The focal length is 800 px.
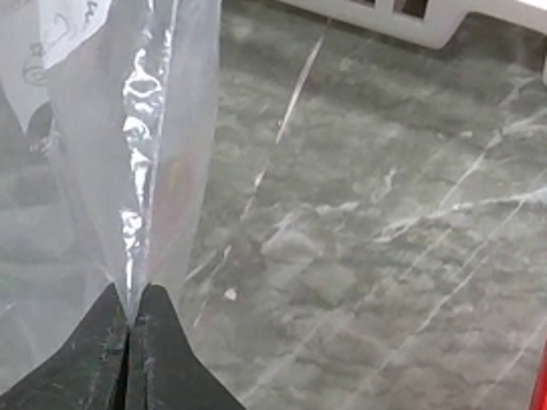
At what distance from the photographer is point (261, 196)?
358mm

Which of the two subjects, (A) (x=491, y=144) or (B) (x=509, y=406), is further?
(A) (x=491, y=144)

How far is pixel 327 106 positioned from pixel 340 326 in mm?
106

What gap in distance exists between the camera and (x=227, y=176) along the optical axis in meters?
0.362

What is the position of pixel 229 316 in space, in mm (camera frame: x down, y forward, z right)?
(46, 333, -19)

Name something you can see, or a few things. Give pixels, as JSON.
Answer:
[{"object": "bag", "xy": [31, 114]}]

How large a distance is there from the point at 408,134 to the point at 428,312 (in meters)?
0.084

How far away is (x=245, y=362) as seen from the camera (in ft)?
1.067

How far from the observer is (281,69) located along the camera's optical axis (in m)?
0.387

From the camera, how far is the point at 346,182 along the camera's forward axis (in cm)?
36.1

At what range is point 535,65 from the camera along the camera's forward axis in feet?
1.275

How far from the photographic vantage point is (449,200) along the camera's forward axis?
1.173 ft

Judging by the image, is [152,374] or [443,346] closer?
[152,374]

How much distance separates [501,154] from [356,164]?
6.4 cm

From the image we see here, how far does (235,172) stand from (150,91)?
198 mm

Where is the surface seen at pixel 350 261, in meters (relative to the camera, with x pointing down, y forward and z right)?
(0.024, 0.345, 0.032)

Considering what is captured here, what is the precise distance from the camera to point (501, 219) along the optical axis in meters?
0.354

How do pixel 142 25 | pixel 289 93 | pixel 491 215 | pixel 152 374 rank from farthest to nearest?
pixel 289 93
pixel 491 215
pixel 142 25
pixel 152 374
